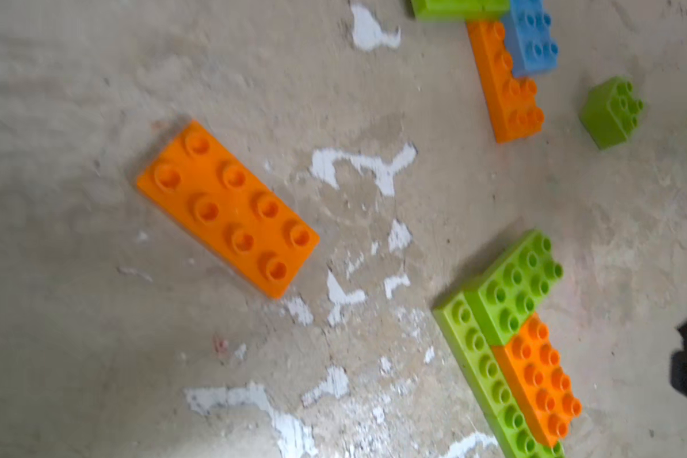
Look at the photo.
In real life, the small orange studded brick at (528, 360) is about 63 mm long.
In this image, the depth of the small orange studded brick at (528, 360) is roughly 208 mm.
